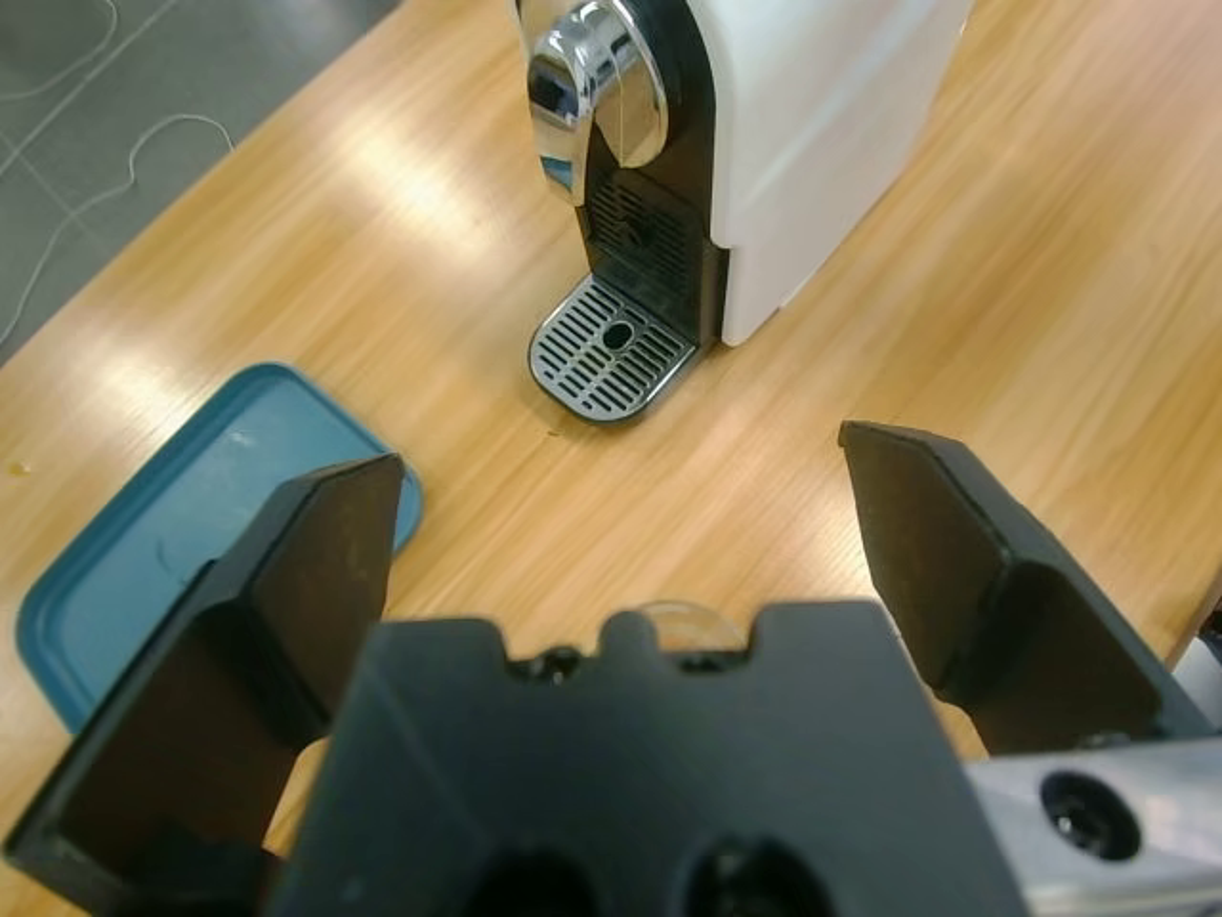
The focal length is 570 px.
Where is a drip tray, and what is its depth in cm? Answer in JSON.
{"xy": [604, 358], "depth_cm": 32.8}
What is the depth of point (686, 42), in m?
0.169
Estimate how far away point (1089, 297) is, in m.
0.332
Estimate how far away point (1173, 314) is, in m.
0.324
